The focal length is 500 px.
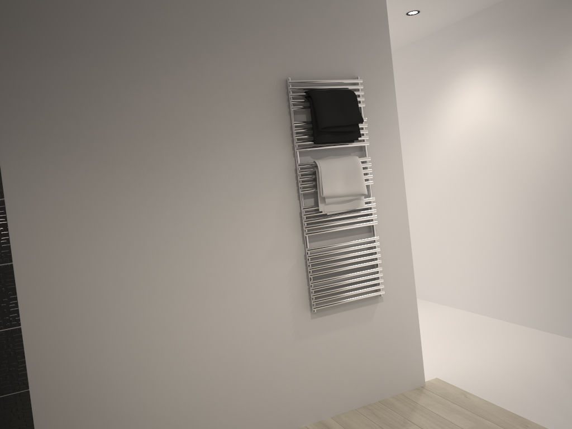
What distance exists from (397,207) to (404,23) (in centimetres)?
187

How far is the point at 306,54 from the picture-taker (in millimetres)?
2751

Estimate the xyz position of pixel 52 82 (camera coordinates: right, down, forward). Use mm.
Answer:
(-1047, -518, 2224)

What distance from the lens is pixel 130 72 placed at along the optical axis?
2362 millimetres

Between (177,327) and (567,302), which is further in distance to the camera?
(567,302)

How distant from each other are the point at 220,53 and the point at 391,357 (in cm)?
200

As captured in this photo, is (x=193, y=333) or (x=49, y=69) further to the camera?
(x=193, y=333)

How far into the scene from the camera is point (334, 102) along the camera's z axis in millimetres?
2691

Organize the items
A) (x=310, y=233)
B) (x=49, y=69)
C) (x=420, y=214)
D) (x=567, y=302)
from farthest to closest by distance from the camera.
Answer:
(x=420, y=214) > (x=567, y=302) > (x=310, y=233) > (x=49, y=69)

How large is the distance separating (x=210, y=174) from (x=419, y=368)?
176 cm

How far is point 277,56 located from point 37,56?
1171mm

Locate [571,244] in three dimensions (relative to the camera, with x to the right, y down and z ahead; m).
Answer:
(2.01, 0.33, 3.48)

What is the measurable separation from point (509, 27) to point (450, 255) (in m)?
2.02

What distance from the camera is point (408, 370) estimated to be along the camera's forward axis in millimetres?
3009

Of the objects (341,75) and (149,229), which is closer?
(149,229)

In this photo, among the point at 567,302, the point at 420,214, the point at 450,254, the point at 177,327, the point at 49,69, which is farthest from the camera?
the point at 420,214

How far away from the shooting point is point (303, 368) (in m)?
2.72

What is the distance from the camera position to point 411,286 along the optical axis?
9.93ft

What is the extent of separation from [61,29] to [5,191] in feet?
2.51

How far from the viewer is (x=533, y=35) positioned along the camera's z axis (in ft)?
11.7

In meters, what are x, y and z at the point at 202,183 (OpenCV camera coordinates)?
(-0.42, -0.07, 2.50)

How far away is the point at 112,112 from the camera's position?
2.33 metres

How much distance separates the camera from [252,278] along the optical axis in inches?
102
